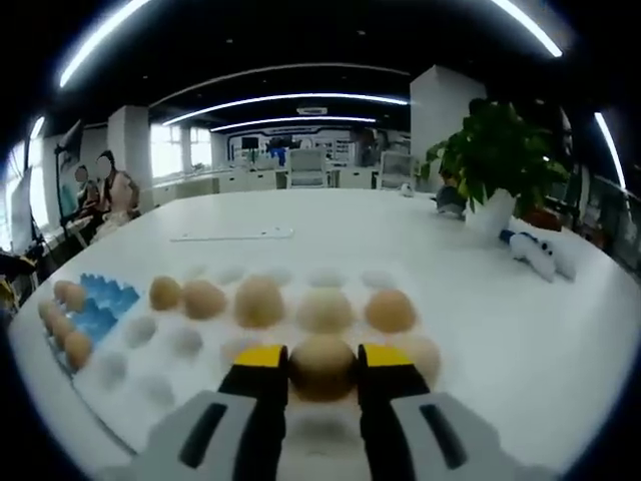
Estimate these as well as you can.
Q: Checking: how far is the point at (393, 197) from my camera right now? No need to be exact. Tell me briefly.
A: Approximately 779 mm.
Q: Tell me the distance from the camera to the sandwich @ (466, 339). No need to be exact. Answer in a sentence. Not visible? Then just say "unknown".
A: unknown
